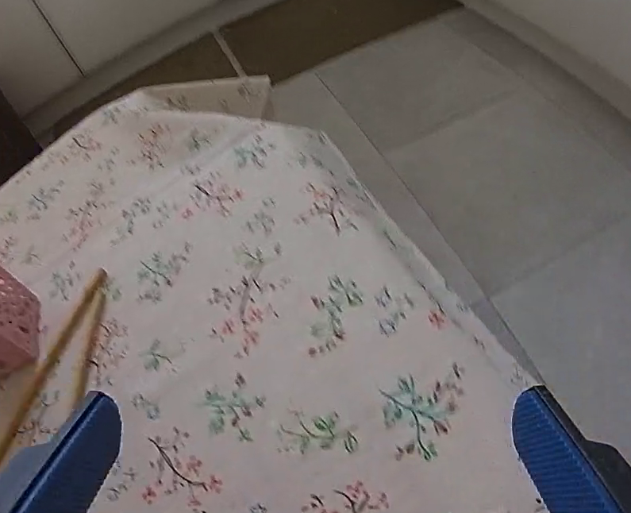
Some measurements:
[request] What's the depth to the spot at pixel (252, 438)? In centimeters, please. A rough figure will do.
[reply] 26
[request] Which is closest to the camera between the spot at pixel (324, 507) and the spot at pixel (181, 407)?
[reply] spot at pixel (324, 507)
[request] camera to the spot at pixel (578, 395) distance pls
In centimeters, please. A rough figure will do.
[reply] 46
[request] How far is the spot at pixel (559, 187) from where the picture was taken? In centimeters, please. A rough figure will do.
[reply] 61
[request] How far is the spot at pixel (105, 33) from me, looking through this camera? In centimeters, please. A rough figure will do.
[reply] 105
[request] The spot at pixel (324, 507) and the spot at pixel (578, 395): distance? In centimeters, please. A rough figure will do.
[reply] 36
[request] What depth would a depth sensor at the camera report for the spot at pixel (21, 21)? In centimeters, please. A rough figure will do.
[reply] 92
